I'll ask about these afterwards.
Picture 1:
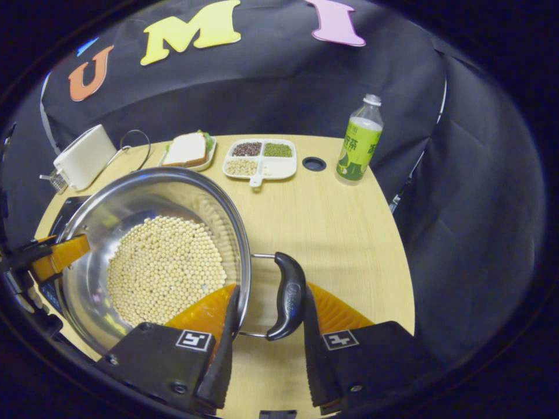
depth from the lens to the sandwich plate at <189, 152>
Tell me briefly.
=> Close to 384 millimetres.
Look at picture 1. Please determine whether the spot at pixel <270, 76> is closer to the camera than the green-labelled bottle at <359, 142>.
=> no
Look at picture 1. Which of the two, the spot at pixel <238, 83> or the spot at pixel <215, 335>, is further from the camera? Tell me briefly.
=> The spot at pixel <238, 83>, by depth.
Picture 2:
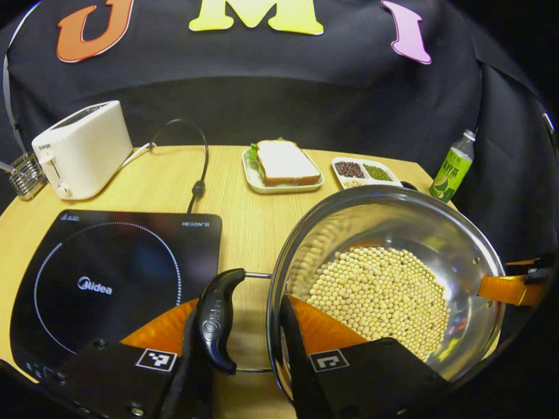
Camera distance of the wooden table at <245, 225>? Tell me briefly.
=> Roughly 310 millimetres from the viewpoint.
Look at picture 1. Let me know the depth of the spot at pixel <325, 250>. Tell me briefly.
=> Its depth is about 278 millimetres.
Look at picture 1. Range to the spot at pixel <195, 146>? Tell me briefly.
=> I'd say 399 millimetres.
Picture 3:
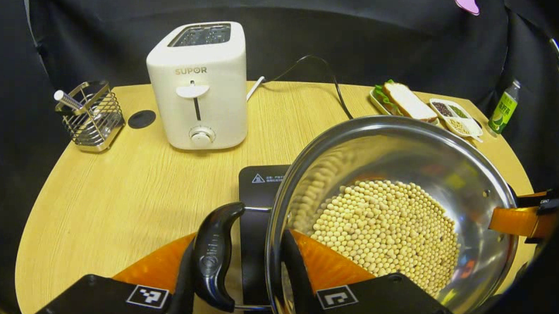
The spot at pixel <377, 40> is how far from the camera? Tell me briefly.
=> Roughly 490 millimetres from the viewpoint.
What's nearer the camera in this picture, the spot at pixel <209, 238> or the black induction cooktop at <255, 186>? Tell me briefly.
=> The closer one is the spot at pixel <209, 238>.
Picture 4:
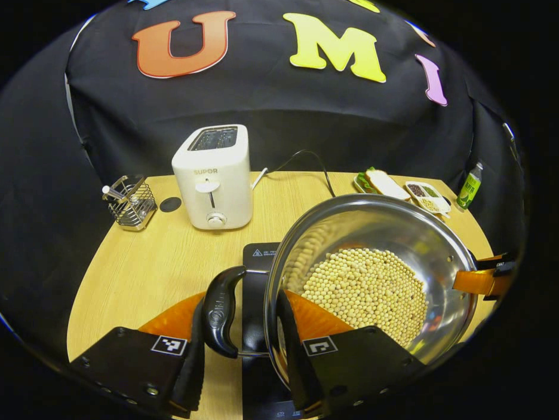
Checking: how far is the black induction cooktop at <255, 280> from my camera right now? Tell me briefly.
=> I'd estimate 214 millimetres.
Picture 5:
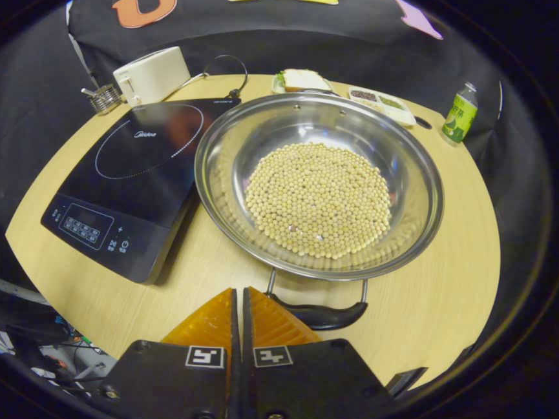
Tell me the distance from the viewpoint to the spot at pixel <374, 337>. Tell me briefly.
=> The depth is 166 millimetres.
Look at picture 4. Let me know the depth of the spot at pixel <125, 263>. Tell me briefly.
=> Approximately 237 millimetres.
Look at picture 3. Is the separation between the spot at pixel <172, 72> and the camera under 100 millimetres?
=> no
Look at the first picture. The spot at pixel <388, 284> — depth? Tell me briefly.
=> The spot at pixel <388, 284> sits about 238 millimetres away.
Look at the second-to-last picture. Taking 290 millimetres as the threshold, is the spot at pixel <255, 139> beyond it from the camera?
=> yes
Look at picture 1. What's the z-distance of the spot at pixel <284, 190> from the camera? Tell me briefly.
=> The depth is 360 millimetres.
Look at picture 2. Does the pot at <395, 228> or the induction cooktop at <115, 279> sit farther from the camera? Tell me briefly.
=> The pot is further.
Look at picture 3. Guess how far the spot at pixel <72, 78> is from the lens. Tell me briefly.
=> 363 millimetres.
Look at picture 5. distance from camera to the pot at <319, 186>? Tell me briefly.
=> Looks like 253 millimetres.
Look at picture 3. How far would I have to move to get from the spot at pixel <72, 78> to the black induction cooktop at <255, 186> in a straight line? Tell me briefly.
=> I get 591 millimetres.
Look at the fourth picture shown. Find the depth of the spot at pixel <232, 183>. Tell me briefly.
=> Somewhere near 267 millimetres.
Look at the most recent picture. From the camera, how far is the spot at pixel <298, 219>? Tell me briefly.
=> Estimated at 229 millimetres.
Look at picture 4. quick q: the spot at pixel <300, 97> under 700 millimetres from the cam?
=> yes
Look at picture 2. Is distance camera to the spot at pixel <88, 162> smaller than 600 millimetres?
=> yes
